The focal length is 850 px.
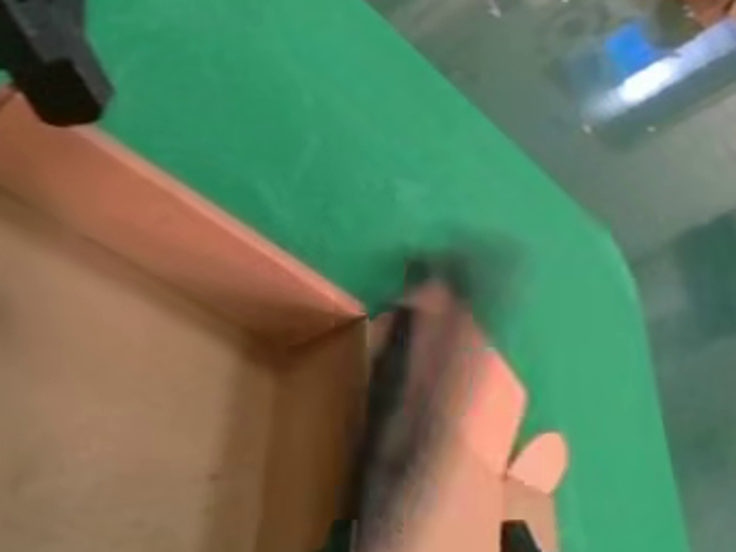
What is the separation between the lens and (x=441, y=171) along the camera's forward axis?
2.026 feet

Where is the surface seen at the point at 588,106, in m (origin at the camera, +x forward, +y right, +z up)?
(4.091, 1.086, 0.835)

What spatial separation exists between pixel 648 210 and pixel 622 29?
1.815 meters

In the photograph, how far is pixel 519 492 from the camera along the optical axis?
0.507 metres

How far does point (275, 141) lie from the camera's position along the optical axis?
0.490 metres

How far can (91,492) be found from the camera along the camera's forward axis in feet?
1.025

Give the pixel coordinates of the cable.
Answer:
[406, 419]

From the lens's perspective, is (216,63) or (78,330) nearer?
(78,330)

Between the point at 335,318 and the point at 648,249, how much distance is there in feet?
11.109

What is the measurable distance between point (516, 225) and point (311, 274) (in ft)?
1.075

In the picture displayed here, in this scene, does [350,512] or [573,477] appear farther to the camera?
[573,477]

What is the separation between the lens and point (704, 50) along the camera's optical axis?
19.938ft

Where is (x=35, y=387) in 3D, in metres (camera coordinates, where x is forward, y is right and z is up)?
(0.313, -0.120, -0.040)

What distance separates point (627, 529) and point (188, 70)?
420 mm

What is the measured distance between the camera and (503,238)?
0.644 metres

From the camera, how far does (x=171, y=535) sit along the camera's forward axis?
1.078ft

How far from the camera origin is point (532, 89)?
3761 millimetres

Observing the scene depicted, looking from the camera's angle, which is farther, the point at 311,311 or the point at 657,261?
the point at 657,261
